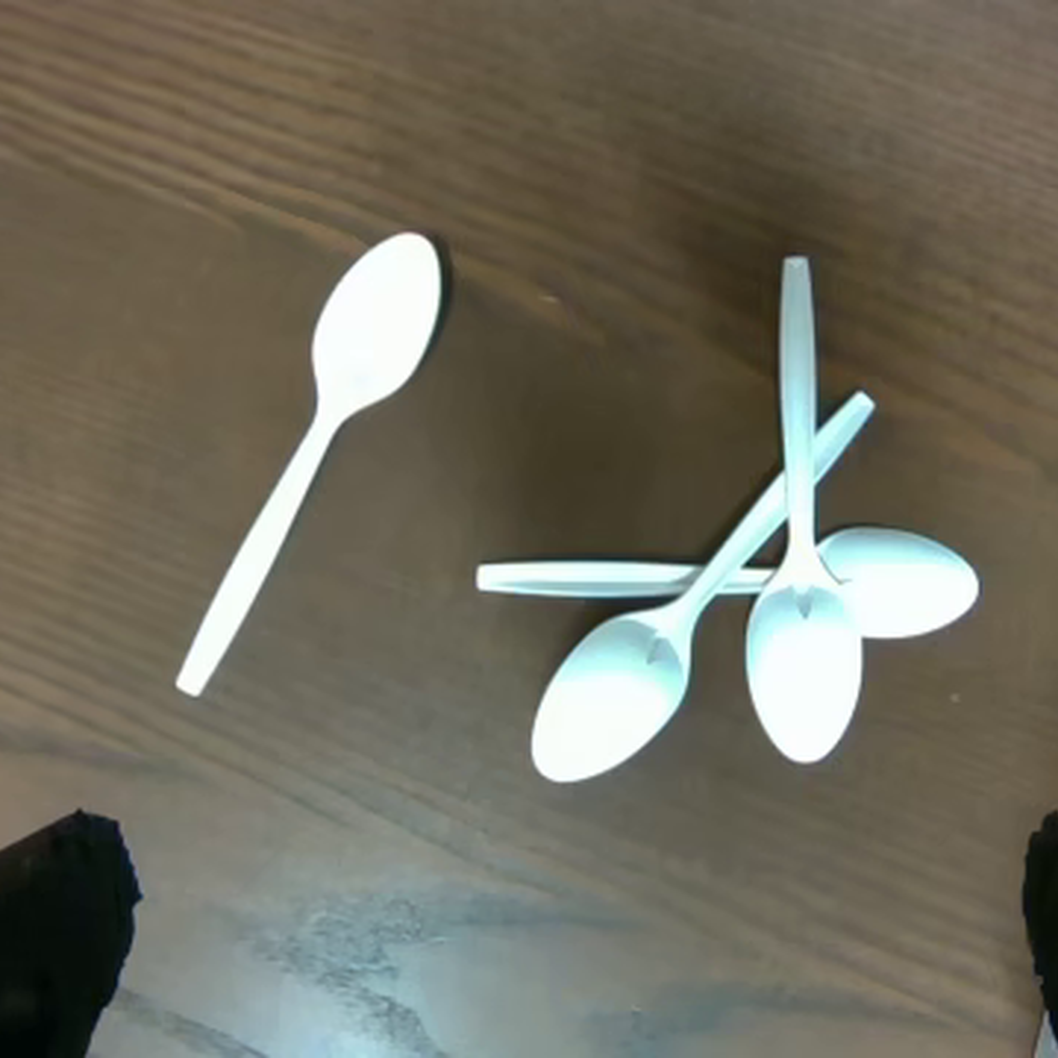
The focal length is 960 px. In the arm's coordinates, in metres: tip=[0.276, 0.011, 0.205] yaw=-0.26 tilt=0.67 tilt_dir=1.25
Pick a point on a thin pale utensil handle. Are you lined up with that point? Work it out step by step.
Thin pale utensil handle: at (844, 424)
Going straight down, the gripper lands at: (527, 777)
Offset right in the picture ≈ 0.107 m
Offset up in the picture ≈ 0.119 m
Picture right, in the arm's axes = (cos(yaw), sin(yaw)) = (cos(-0.26), sin(-0.26)) = (0.966, -0.257)
Picture up, in the arm's axes = (-sin(yaw), cos(yaw)) = (0.257, 0.966)
Move = offset right × picture right + offset up × picture up = 0.107 × (0.966, -0.257) + 0.119 × (0.257, 0.966) = (0.134, 0.087) m
Goal = tip + move = (0.276, 0.011) + (0.134, 0.087) = (0.410, 0.098) m
Distance to move = √(0.134² + 0.087²) = 0.160 m
Lined up (within 0.02 m)? 0.160 ≥ 0.02, so no
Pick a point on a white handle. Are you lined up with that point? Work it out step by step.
White handle: at (245, 577)
Going straight down, the gripper lands at: (527, 777)
Offset right in the picture ≈ -0.095 m
Offset up in the picture ≈ 0.063 m
Picture right, in the arm's axes = (cos(yaw), sin(yaw)) = (cos(-0.26), sin(-0.26)) = (0.966, -0.257)
Picture up, in the arm's axes = (-sin(yaw), cos(yaw)) = (0.257, 0.966)
Move = offset right × picture right + offset up × picture up = -0.095 × (0.966, -0.257) + 0.063 × (0.257, 0.966) = (-0.076, 0.085) m
Goal = tip + move = (0.276, 0.011) + (-0.076, 0.085) = (0.200, 0.096) m
Distance to move = √((-0.076)² + 0.085²) = 0.114 m
Lined up (within 0.02 m)? 0.114 ≥ 0.02, so no
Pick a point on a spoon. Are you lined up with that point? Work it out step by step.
Spoon: at (374, 324)
Going straight down, the gripper lands at: (527, 777)
Offset right in the picture ≈ -0.055 m
Offset up in the picture ≈ 0.148 m
Picture right, in the arm's axes = (cos(yaw), sin(yaw)) = (cos(-0.26), sin(-0.26)) = (0.966, -0.257)
Picture up, in the arm's axes = (-sin(yaw), cos(yaw)) = (0.257, 0.966)
Move = offset right × picture right + offset up × picture up = -0.055 × (0.966, -0.257) + 0.148 × (0.257, 0.966) = (-0.015, 0.157) m
Goal = tip + move = (0.276, 0.011) + (-0.015, 0.157) = (0.261, 0.168) m
Distance to move = √((-0.015)² + 0.157²) = 0.158 m
Lined up (within 0.02 m)? 0.158 ≥ 0.02, so no
